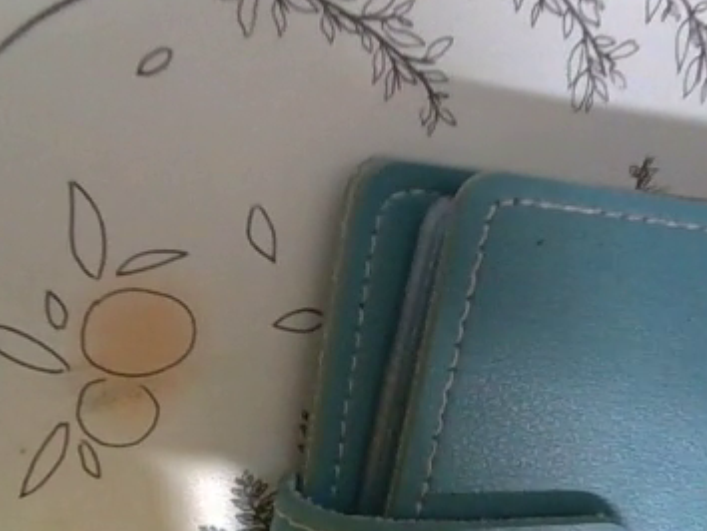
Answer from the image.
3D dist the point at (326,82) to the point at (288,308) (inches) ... 1.1
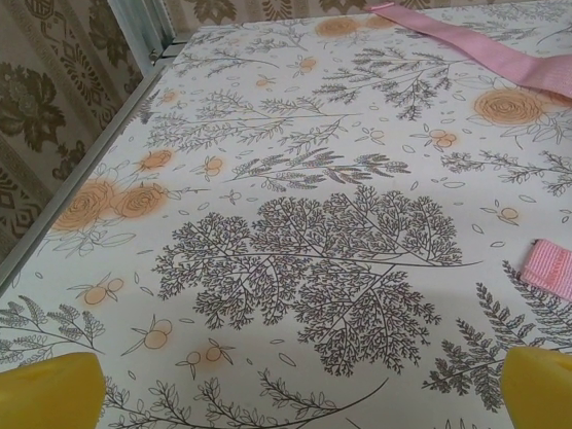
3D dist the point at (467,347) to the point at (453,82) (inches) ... 7.7
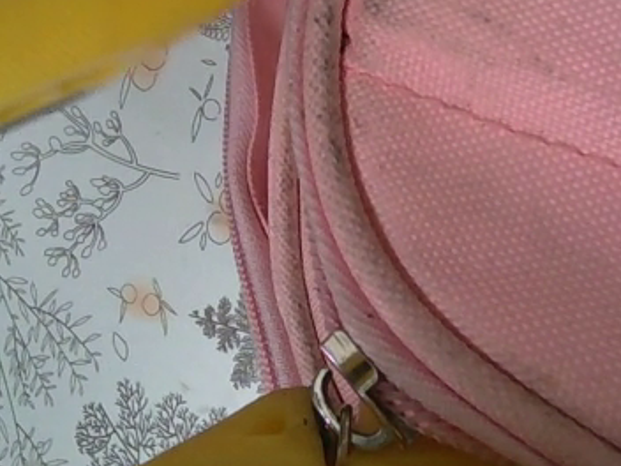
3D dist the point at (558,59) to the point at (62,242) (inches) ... 7.7
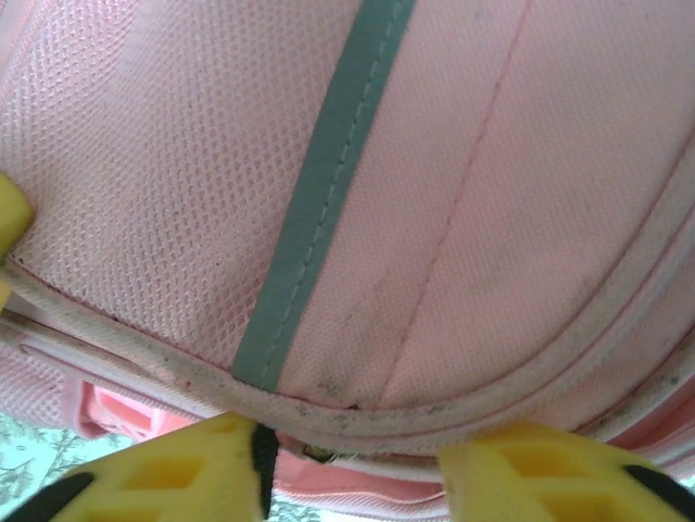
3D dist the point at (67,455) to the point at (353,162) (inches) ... 10.3
